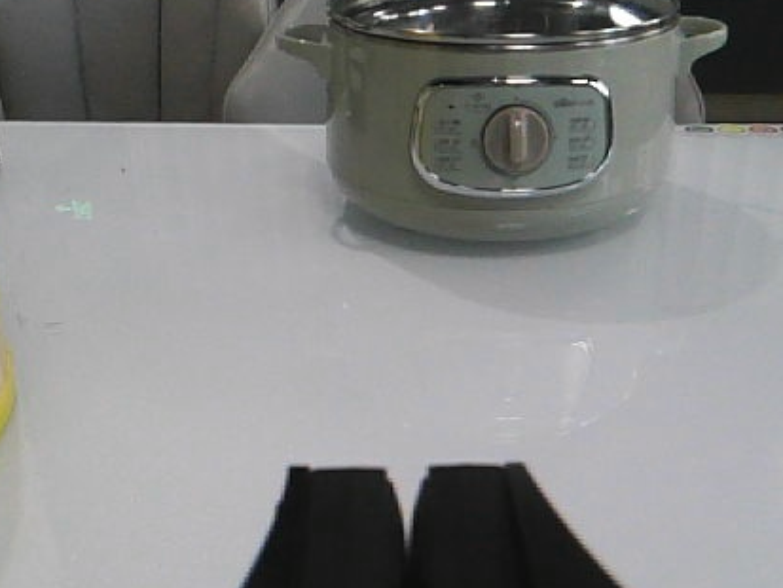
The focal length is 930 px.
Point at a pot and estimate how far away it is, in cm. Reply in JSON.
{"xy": [503, 82], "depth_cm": 54.6}
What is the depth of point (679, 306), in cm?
54.8
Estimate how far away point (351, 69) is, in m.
0.597
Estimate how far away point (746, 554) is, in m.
0.364
